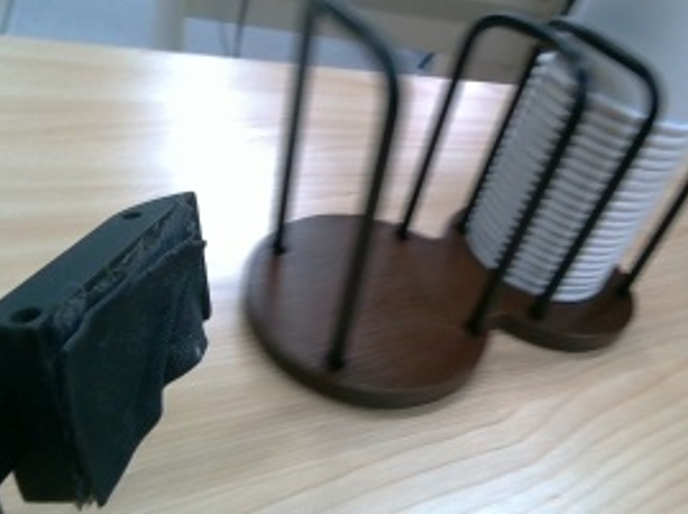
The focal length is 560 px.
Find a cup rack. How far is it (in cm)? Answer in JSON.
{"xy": [379, 303], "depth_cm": 23.4}
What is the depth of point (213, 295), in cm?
22.7
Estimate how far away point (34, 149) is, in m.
0.272
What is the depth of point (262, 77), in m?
0.420
